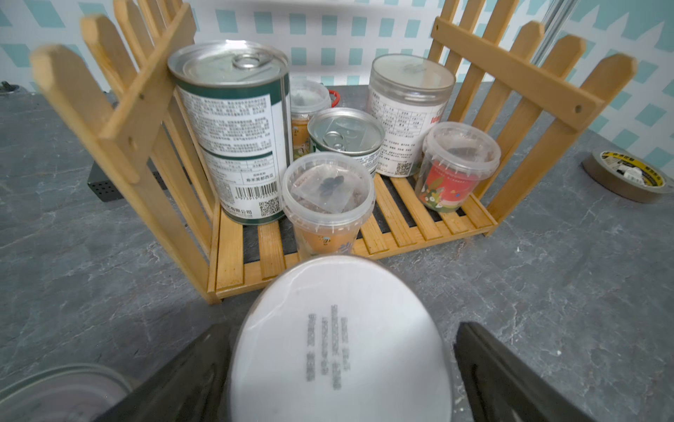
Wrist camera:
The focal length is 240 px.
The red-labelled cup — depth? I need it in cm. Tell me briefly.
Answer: I'd say 20.1 cm.
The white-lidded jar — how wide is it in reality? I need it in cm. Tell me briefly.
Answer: It's about 6.8 cm across.
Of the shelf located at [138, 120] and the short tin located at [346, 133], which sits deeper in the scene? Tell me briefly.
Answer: The short tin lies farther out.
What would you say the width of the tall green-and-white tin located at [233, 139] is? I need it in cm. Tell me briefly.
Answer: That'd be about 6.6 cm.
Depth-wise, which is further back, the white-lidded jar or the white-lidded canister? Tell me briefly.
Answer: The white-lidded jar is deeper.
